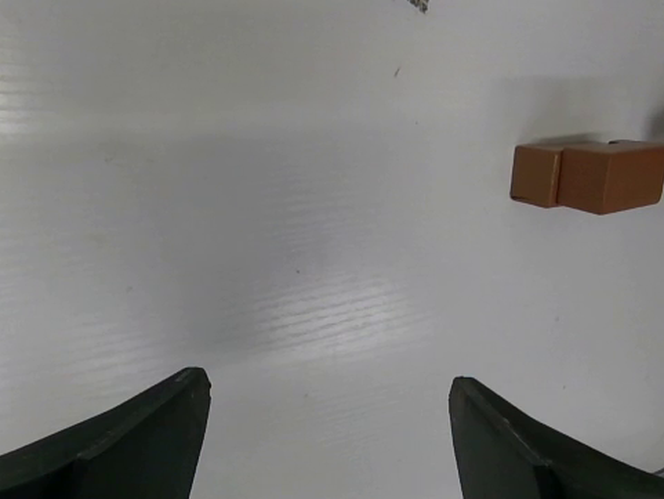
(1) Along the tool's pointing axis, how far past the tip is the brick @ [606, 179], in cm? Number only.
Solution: 13.7
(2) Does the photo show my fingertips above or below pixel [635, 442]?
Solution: above
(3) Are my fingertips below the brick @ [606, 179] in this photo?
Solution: yes
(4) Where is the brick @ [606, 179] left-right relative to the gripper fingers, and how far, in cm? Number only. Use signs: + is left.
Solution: -12.9
